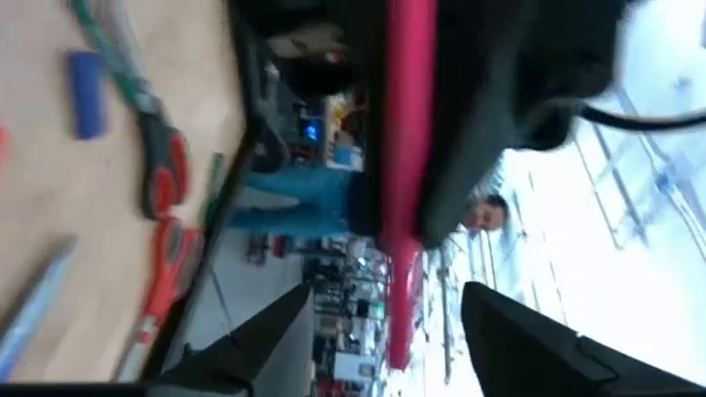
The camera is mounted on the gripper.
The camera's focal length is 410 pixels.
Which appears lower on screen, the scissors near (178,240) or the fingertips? The fingertips.
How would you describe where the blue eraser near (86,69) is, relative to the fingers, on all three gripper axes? 15.9 cm to the left, 5.9 cm up and 15.1 cm forward.
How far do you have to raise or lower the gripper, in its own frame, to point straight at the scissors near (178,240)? 8.5 cm down.
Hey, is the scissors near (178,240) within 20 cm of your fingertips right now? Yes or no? No.
